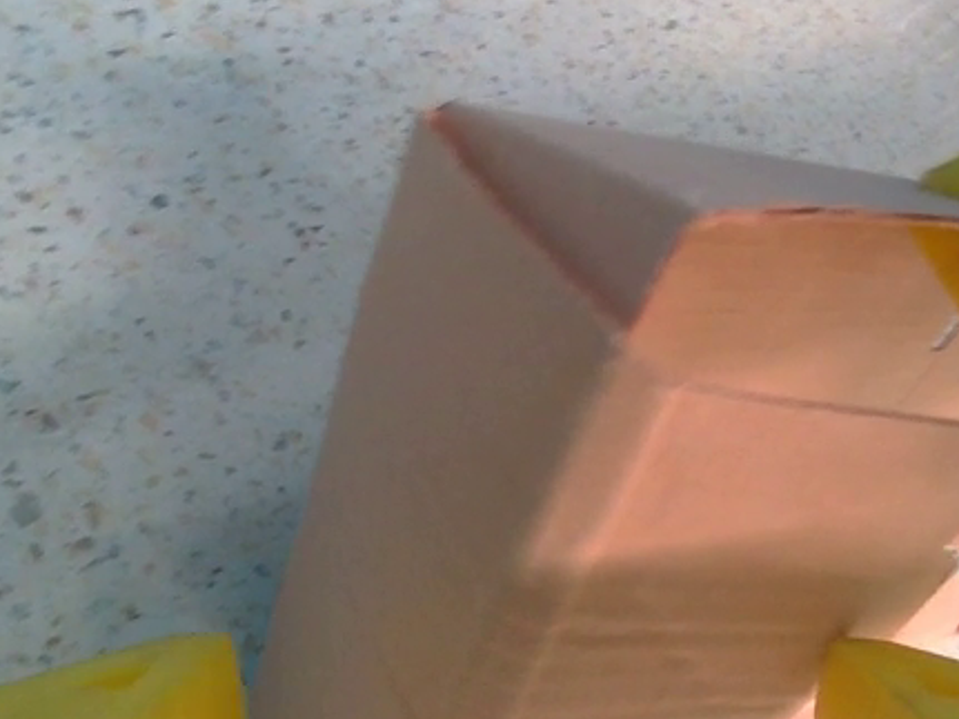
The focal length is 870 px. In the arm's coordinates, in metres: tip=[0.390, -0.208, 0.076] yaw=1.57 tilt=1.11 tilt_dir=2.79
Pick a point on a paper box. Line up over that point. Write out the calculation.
Paper box: at (657, 444)
Where the gripper would land: (527, 682)
Gap right in the image ≈ -0.015 m (as if seen from straight overhead; perspective puts the point's pixel right of the landing spot)
Gap up in the image ≈ 0.010 m
Image right, in the arm's axes = (cos(yaw), sin(yaw)) = (cos(1.57), sin(1.57)) = (0.001, 1.000)
Image up, in the arm's axes = (-sin(yaw), cos(yaw)) = (-1.000, 0.001)
Move = gap right · image right + gap up · image up = -0.015 · (0.001, 1.000) + 0.010 · (-1.000, 0.001) = (-0.010, -0.015) m
Target = tip + move = (0.390, -0.208) + (-0.010, -0.015) = (0.380, -0.223) m
Distance to move = √((-0.010)² + (-0.015)²) = 0.018 m
Already lined up (within 0.02 m)? 0.018 < 0.02, so yes
